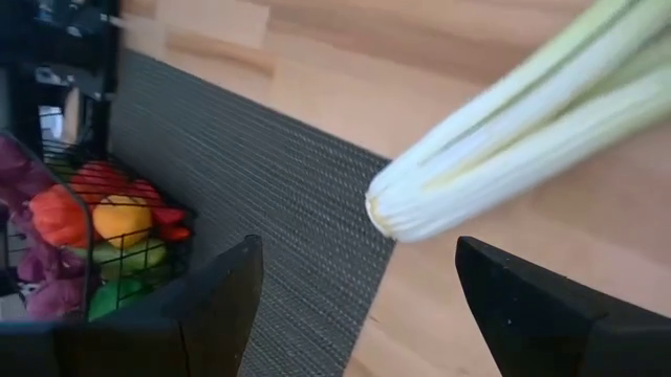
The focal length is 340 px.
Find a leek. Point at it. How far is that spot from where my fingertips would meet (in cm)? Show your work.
Where the fingertips would meet: pixel (365, 249), depth ≈ 10.9 cm
Leek: pixel (524, 157), depth ≈ 18.5 cm
Forward = object depth - fingertip depth = 18.5 - 10.9 = 7.6 cm
Right of the fingertips ≈ 9.4 cm
Down from the fingertips ≈ -3.7 cm
Distance = √(forward² + right² + down²) = √(7.6² + 9.4² + (-3.7)²) = 12.6 cm
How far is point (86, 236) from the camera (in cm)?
38.1
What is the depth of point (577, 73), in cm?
17.1
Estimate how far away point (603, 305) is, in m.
0.06
